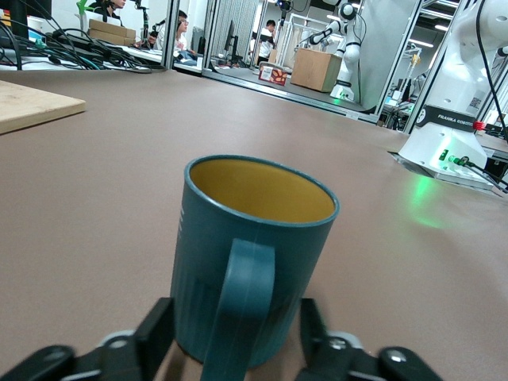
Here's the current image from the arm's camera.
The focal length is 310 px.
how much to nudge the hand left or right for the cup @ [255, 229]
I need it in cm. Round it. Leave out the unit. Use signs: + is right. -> +1
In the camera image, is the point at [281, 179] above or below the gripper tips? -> above
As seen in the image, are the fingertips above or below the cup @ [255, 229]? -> below
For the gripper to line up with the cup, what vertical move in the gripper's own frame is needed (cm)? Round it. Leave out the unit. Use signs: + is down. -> -5
